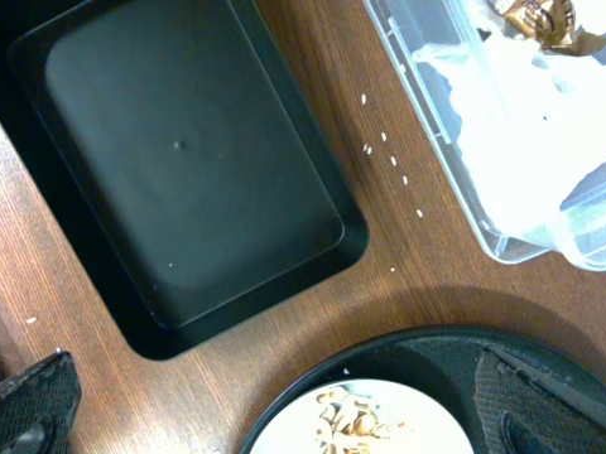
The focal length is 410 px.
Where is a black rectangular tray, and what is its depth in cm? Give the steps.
Location: (140, 88)
Edges: (43, 194), (287, 69)
Span in pixels = √((287 - 43)² + (194 - 69)²) = 274 px
Real span ≈ 19.5 cm
Distance from the camera = focal length · real span / span in pixels = 410 · 19.5 / 274 = 29.2 cm
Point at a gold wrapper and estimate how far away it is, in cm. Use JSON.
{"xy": [558, 32], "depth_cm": 29.2}
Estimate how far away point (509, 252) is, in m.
0.324
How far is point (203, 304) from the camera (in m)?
0.324
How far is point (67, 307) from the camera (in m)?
0.322
